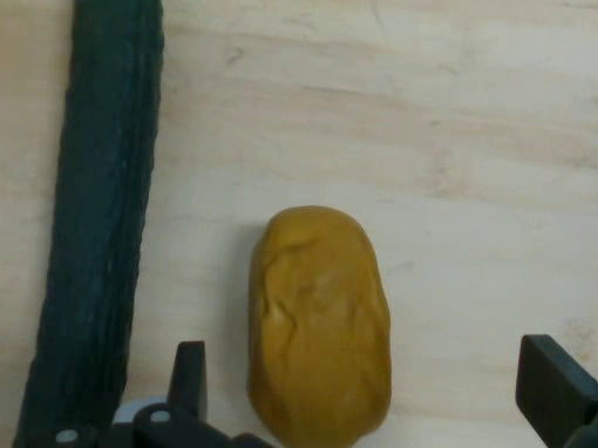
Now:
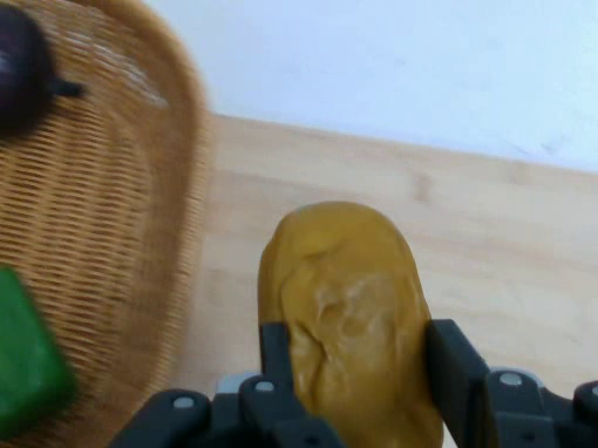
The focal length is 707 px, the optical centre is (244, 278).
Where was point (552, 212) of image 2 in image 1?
out of view
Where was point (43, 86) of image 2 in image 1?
out of view
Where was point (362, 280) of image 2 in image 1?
moved
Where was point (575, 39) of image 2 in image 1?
out of view
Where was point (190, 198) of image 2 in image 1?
out of view
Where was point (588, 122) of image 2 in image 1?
out of view
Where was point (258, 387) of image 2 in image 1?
on the gripper
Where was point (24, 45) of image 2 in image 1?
out of view
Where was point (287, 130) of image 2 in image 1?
out of view
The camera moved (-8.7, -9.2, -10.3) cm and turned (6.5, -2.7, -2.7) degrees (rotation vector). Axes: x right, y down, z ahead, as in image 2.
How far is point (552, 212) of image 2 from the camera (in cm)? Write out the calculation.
In image 1: out of view, so can't triangulate
Estimated depth ≈ 47.7 cm
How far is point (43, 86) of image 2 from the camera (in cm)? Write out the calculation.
In image 1: out of view, so can't triangulate
Estimated depth ≈ 44.7 cm
